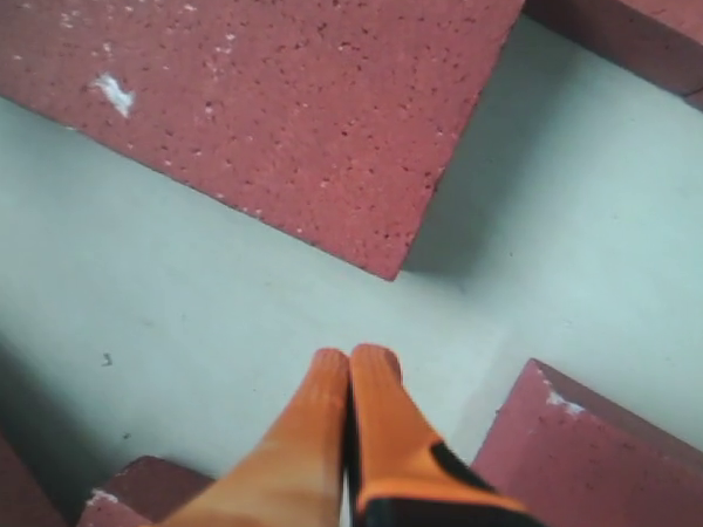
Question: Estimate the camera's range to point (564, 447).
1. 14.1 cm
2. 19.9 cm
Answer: 2. 19.9 cm

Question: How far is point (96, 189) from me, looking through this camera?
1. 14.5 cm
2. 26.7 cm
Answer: 2. 26.7 cm

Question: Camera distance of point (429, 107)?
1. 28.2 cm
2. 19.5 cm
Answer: 2. 19.5 cm

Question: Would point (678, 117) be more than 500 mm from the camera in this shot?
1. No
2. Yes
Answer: 1. No

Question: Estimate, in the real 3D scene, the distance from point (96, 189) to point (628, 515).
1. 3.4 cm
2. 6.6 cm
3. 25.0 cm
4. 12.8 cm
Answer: 3. 25.0 cm

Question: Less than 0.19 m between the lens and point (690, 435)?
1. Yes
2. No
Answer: 2. No

